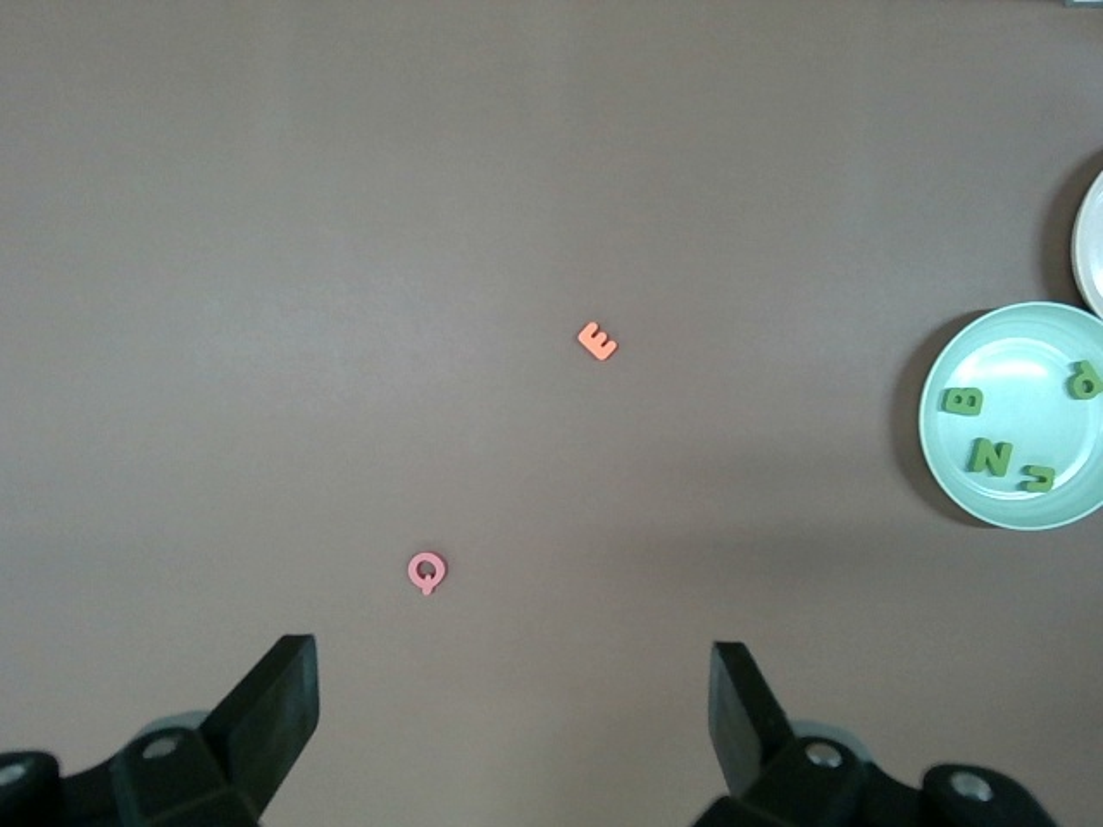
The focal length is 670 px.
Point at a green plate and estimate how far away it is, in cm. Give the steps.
Location: (1012, 391)
Edge pixels: (1010, 305), (1010, 528)
Size in the image = 528 - 305 = 223 px
True size: about 19.4 cm
Distance = focal length * true size / size in the image = 670 * 19.4 / 223 = 58.3 cm
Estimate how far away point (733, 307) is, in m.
0.60
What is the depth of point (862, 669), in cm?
61.2
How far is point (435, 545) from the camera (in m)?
0.61
